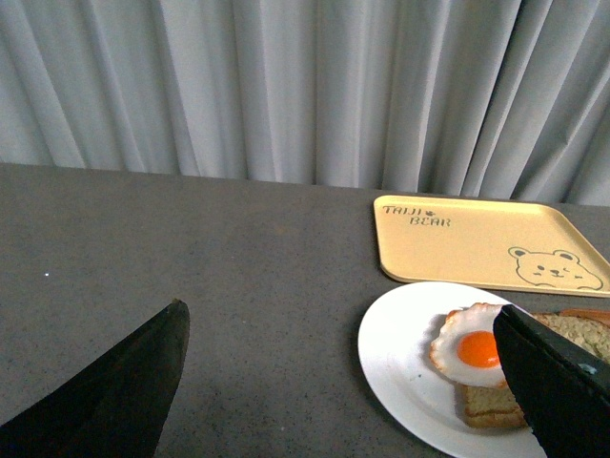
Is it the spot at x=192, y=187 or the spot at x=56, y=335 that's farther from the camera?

The spot at x=192, y=187 is more distant.

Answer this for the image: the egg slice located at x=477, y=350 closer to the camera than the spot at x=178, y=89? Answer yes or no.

yes

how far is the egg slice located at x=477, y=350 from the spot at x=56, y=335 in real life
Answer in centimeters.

They're about 42.6 cm apart.

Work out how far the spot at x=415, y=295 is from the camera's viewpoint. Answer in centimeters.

Approximately 42.7 cm.

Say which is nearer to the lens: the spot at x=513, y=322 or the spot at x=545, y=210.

The spot at x=513, y=322.

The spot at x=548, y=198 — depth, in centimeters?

Estimated at 69.9 cm.

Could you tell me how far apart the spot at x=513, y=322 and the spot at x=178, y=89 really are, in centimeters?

It comes to 65.0 cm.

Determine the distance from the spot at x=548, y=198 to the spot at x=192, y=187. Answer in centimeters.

They're about 67.0 cm apart.

